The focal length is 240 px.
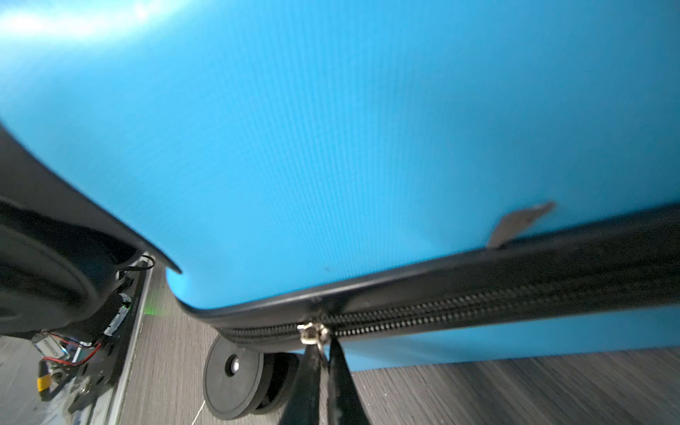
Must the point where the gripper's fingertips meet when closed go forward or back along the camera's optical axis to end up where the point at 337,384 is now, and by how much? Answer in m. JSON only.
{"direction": "back", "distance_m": 0.027}

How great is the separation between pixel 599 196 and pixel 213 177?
0.083 m

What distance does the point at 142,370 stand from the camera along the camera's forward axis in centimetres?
27.2

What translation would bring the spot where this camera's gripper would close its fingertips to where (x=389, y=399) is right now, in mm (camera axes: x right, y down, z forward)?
(41, 59, 56)

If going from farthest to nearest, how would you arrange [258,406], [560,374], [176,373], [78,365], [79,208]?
1. [78,365]
2. [176,373]
3. [258,406]
4. [560,374]
5. [79,208]

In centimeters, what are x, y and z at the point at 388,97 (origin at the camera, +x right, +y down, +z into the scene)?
(1.2, -2.0, 4.4)

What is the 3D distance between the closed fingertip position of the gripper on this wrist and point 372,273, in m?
0.040

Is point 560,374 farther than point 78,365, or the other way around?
point 78,365

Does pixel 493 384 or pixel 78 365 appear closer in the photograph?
pixel 493 384

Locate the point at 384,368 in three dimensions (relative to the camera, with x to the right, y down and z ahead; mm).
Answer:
(39, 98, 161)

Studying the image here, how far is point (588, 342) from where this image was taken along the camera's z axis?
0.112m

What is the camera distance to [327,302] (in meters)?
0.083

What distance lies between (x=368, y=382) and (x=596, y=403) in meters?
0.113

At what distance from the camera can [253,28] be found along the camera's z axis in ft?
0.131

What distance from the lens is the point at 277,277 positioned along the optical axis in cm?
8.1

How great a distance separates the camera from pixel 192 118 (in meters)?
0.048

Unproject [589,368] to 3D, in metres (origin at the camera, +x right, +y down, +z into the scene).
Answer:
(0.134, 0.073, 0.120)

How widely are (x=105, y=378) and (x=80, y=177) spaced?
14.16 inches

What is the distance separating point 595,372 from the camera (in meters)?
0.119

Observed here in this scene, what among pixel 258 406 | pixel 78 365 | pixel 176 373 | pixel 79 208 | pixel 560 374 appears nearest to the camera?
pixel 79 208

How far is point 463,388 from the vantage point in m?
0.137

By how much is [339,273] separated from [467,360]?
0.120 m

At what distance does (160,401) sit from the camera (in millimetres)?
233

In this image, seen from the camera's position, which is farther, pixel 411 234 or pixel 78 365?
pixel 78 365

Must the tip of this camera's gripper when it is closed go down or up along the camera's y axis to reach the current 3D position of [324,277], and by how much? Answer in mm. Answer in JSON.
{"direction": "up", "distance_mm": 30}

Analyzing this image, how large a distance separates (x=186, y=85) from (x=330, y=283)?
64 mm

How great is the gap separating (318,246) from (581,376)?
15.7 centimetres
